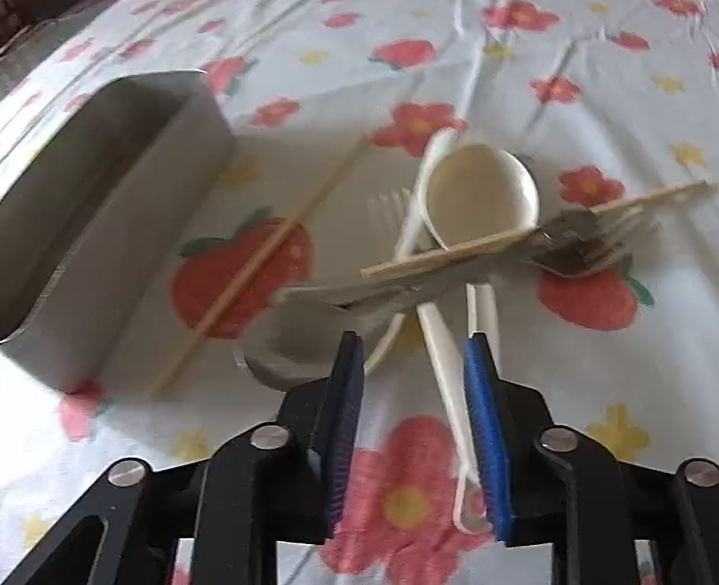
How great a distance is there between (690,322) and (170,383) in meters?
0.239

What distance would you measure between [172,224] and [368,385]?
0.151 metres

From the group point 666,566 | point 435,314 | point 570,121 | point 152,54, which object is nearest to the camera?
point 666,566

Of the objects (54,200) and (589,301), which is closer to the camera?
(589,301)

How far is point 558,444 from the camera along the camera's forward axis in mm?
77

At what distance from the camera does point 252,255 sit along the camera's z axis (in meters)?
0.246

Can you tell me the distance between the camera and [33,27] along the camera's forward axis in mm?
1196

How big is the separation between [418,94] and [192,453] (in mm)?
257

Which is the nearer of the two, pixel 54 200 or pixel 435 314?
pixel 435 314

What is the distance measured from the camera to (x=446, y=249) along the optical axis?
200 mm

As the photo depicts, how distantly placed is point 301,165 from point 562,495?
247 millimetres

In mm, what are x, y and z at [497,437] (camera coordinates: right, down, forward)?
(25, 28, 83)

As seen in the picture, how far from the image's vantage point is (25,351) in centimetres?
18.3

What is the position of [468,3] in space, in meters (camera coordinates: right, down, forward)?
(0.096, -0.266, 0.373)

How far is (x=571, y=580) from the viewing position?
0.051 meters

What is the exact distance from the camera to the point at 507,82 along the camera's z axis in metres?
0.290

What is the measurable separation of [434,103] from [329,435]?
258 millimetres

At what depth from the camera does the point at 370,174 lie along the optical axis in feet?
0.864

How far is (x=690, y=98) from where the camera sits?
0.251m

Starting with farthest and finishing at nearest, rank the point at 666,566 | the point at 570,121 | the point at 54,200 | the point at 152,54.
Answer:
1. the point at 152,54
2. the point at 54,200
3. the point at 570,121
4. the point at 666,566

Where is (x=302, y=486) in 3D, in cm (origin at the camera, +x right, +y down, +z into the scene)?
(-1.0, 3.2, 7.5)

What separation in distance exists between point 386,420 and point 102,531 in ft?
0.440
